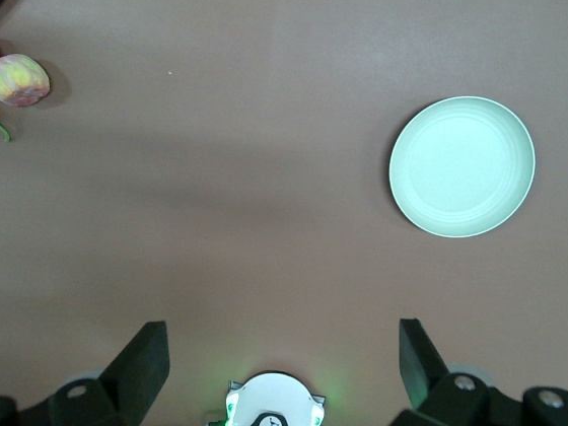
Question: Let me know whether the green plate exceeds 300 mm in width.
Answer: no

